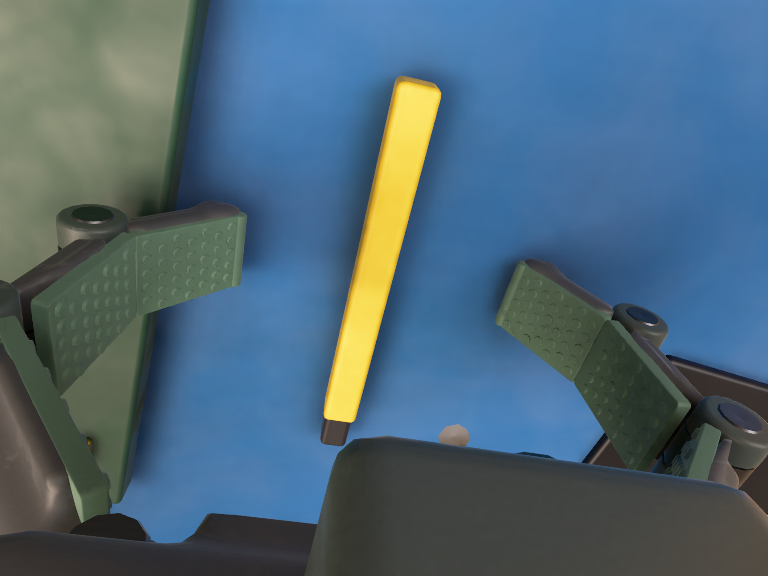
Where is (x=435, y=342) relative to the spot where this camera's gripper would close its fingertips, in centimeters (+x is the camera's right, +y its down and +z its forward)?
(2.1, 3.0, 1.5)

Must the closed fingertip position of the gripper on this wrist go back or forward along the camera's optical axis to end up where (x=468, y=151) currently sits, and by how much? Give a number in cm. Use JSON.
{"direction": "back", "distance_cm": 2.0}

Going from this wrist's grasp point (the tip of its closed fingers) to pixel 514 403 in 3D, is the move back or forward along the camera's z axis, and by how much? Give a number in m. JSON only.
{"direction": "forward", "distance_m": 0.031}

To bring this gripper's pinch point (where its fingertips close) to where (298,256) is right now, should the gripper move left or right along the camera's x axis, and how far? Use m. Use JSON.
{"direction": "left", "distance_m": 0.025}

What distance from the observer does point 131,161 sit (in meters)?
0.137

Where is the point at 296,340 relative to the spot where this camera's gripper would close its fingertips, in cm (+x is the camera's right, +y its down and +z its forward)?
(-2.9, 2.9, 1.2)

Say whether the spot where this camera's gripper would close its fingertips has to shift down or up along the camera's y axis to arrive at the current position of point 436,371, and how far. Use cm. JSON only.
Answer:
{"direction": "down", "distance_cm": 4.2}

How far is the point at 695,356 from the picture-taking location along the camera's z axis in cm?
19.4

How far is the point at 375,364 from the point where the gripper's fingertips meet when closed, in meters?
0.043

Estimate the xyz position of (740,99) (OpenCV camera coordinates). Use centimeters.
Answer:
(10.2, -5.4, 14.7)

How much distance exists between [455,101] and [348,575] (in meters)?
0.138

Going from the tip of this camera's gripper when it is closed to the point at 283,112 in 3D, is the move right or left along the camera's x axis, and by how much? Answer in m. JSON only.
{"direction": "left", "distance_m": 0.026}

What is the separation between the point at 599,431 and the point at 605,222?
95 millimetres

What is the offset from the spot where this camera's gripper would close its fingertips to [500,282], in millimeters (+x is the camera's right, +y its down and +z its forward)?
(42, 9, 3)

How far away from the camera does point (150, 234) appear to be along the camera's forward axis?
0.418 ft

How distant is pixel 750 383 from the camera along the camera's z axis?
19.7 cm

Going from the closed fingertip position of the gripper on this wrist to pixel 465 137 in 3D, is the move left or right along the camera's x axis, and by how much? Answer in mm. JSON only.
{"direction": "right", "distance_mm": 26}

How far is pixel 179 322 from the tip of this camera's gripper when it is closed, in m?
0.073

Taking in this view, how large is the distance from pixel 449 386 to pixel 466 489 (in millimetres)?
169

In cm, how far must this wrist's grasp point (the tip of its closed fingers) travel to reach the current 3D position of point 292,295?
3.2
